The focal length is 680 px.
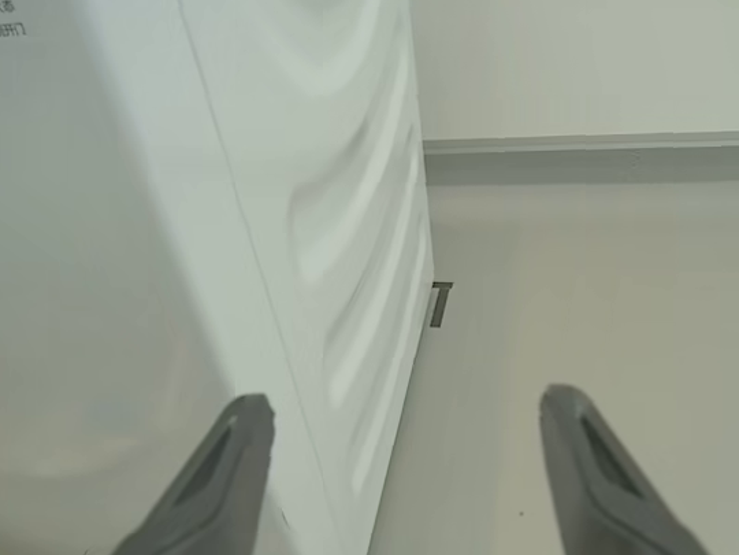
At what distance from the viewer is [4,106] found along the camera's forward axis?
8.79 inches

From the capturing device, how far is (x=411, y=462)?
58.2 cm

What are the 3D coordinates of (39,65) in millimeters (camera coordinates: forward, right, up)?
(212, -98, 63)

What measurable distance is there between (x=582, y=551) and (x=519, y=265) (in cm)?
71.7

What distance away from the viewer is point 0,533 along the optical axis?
42.9 centimetres

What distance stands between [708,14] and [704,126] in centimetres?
13.4

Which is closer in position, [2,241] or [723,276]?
[2,241]

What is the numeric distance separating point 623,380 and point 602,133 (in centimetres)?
35.7

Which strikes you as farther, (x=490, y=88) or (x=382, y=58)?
(x=490, y=88)

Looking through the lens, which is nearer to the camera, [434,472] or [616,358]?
[434,472]

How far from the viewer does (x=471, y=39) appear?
2.623ft

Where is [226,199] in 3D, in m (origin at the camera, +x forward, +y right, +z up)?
(0.278, -0.056, 0.030)

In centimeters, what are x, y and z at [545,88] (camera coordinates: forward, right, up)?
(82.0, 21.2, 22.5)

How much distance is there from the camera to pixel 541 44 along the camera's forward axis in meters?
0.791

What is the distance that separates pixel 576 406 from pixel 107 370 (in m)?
0.244

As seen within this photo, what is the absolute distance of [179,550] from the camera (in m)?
0.079

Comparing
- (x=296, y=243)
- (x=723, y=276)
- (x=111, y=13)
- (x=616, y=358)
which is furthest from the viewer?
(x=723, y=276)

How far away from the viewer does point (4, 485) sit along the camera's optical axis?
38.6cm

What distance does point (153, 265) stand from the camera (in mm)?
254

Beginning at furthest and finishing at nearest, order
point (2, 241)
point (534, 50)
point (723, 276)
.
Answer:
point (534, 50), point (723, 276), point (2, 241)

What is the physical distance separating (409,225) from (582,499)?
21.35 inches

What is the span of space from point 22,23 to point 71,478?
250 mm

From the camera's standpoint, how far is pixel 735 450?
1.778 ft
